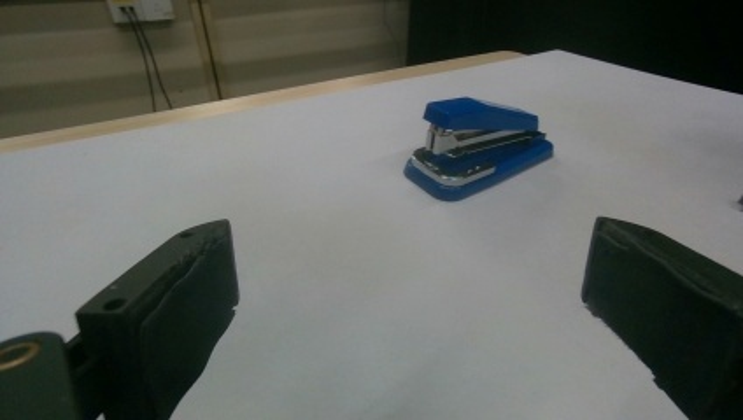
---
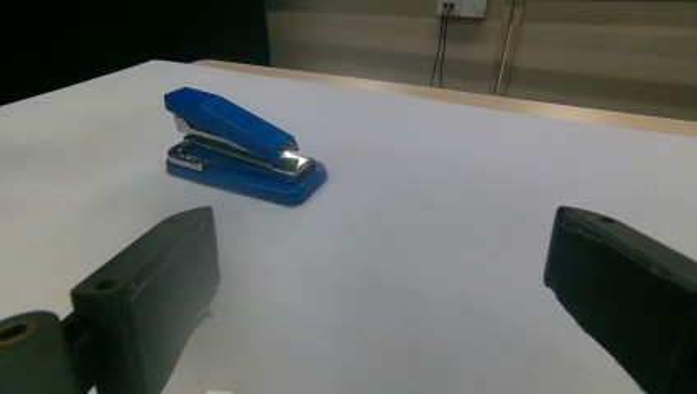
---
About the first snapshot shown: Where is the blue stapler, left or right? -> right
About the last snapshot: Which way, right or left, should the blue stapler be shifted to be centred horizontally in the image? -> right
